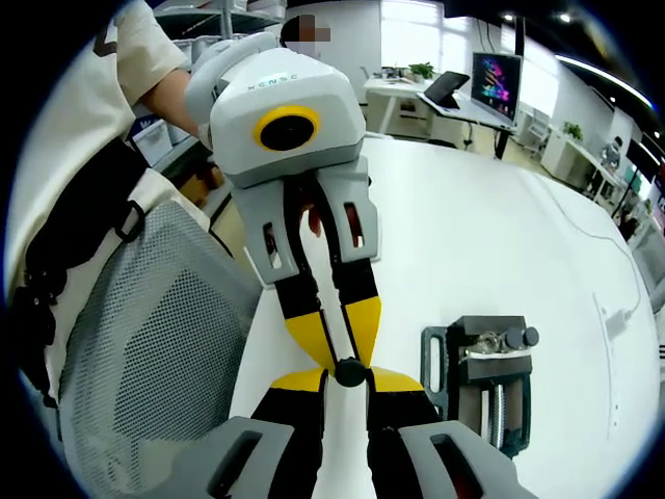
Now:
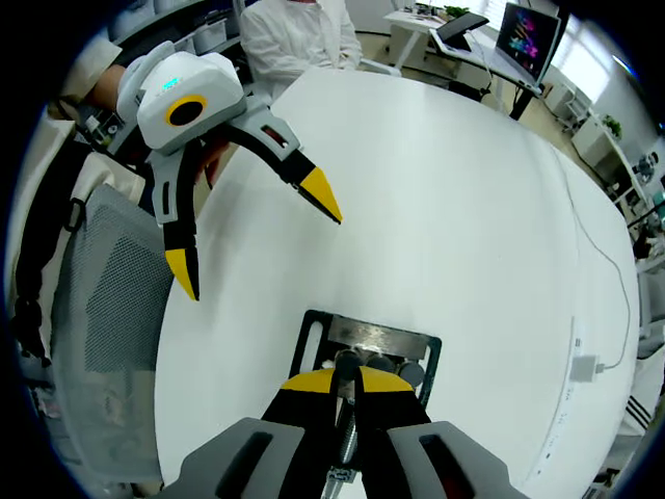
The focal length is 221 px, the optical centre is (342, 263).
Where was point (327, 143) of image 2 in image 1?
[384, 198]
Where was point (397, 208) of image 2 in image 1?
[457, 241]
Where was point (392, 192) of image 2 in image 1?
[449, 230]
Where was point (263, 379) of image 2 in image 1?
hidden
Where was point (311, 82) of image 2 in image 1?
hidden
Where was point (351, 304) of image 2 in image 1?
[454, 315]
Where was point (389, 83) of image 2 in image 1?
[406, 147]
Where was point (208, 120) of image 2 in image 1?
moved
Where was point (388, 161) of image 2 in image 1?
[436, 208]
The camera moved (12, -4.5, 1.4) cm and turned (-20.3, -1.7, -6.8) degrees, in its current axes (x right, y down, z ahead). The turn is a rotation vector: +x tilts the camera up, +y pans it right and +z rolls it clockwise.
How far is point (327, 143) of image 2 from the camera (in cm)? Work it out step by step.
In image 1: (384, 198)
Lens distortion: too large to triangulate
Estimated depth ~ 27.6 cm
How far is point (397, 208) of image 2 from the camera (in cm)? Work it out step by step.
In image 1: (457, 241)
Lens distortion: too large to triangulate
Estimated depth ~ 24.2 cm
